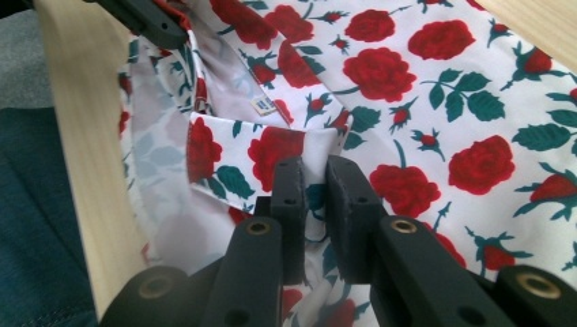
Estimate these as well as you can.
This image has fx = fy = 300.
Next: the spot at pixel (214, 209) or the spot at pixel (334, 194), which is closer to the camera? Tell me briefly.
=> The closer one is the spot at pixel (334, 194).
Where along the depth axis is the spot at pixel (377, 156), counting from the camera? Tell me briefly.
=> It's roughly 15.4 centimetres from the lens.
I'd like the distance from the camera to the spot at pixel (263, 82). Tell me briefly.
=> I'd say 16.7 centimetres.
